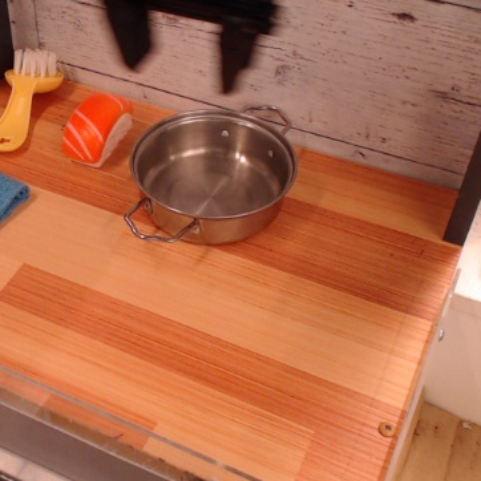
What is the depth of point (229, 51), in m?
0.396
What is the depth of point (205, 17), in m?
0.400
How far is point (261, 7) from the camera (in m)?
0.386
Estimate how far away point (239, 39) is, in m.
0.387
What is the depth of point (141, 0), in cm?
41.1
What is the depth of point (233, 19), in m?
0.381
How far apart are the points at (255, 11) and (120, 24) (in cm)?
7.3
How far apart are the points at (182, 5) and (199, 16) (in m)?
0.010
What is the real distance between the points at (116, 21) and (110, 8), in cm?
0.8
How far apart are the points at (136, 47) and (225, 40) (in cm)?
6.2
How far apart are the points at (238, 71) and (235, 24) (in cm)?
3.0
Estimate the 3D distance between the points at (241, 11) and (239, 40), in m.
0.014
